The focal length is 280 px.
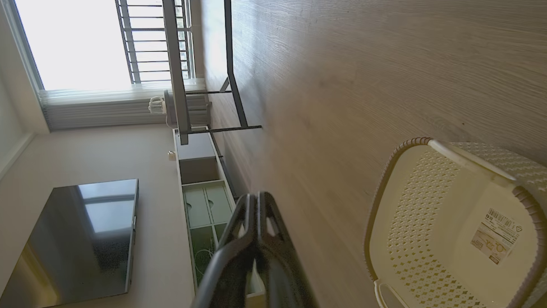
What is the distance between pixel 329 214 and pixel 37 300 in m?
1.676

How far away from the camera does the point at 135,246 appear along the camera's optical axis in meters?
1.919

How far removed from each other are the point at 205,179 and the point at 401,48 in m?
2.000

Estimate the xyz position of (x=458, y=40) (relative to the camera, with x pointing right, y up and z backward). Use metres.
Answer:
(0.310, 0.190, -0.480)

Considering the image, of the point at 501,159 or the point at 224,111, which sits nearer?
the point at 501,159

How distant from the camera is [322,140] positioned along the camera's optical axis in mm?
947

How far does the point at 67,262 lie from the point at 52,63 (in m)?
2.676

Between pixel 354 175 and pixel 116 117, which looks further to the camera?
pixel 116 117

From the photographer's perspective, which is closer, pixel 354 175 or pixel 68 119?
pixel 354 175

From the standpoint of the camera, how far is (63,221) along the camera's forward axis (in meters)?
1.905

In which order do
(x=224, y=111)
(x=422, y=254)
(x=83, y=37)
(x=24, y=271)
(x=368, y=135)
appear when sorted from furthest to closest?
(x=83, y=37) > (x=224, y=111) > (x=24, y=271) > (x=368, y=135) > (x=422, y=254)

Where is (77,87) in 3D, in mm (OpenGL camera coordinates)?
(-2477, 842, -3319)

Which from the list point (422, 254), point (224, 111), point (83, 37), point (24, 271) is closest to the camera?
point (422, 254)

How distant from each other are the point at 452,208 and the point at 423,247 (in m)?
0.088

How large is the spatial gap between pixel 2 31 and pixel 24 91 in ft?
2.127

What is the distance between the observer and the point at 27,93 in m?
2.919

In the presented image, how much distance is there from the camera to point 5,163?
8.423 feet

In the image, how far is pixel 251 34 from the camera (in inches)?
62.69

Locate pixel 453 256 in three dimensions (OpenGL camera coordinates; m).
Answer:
(0.321, -0.184, -0.512)

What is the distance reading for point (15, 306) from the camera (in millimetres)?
1369

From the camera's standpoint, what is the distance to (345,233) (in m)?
0.875

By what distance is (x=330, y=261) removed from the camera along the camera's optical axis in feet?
3.232

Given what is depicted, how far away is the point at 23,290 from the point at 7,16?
9.130ft
